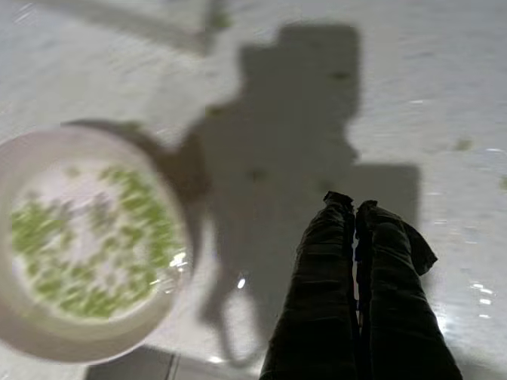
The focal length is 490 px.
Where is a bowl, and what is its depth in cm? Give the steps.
Position in the image: (67, 242)
Edges: (35, 131), (100, 361)
Span in the image = sqrt((100 - 35)**2 + (361 - 131)**2) = 239 px
Physical span ~ 12.6 cm
Distance from the camera = focal length * physical span / span in the image = 490 * 12.6 / 239 = 25.8 cm
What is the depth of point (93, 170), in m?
0.281
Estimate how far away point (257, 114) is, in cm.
29.6
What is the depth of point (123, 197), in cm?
28.3
